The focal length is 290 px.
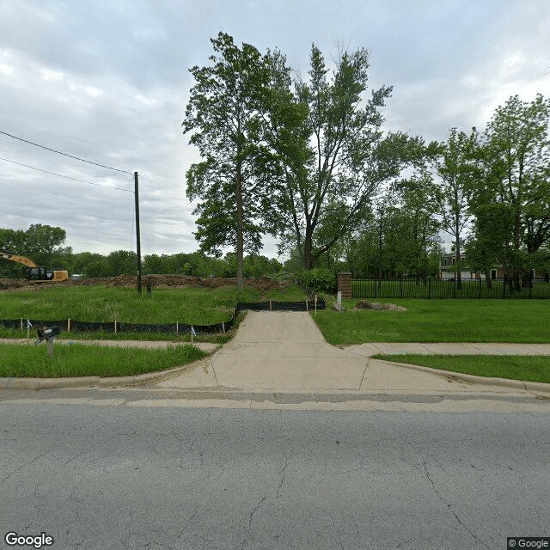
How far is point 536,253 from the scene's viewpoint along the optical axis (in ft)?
73.8

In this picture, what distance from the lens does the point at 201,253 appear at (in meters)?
20.0

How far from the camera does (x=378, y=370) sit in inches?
241

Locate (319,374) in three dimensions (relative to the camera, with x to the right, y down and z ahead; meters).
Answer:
(0.92, 2.06, 5.94)

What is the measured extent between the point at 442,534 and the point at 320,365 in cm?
428

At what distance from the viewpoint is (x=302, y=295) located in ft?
62.4

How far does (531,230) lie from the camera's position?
86.7 feet

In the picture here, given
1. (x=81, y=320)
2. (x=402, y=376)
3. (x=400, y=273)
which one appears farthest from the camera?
(x=400, y=273)

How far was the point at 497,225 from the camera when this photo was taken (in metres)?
23.2

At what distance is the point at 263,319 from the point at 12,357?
7.46 m

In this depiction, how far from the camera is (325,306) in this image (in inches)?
541

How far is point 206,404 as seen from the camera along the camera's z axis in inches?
182

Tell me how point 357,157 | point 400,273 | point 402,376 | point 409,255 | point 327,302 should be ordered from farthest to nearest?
point 400,273 → point 409,255 → point 357,157 → point 327,302 → point 402,376

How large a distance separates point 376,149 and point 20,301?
24.0 meters

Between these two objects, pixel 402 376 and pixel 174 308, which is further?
pixel 174 308

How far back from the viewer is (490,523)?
229 cm

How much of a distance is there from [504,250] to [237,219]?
70.1 ft

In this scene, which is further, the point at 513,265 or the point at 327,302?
the point at 513,265

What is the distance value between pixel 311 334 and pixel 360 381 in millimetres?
3816

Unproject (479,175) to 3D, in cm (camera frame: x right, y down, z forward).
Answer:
(1701, -824, 2381)

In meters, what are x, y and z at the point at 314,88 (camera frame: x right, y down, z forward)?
(3.23, -15.35, 23.67)

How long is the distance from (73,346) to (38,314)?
17.8 ft
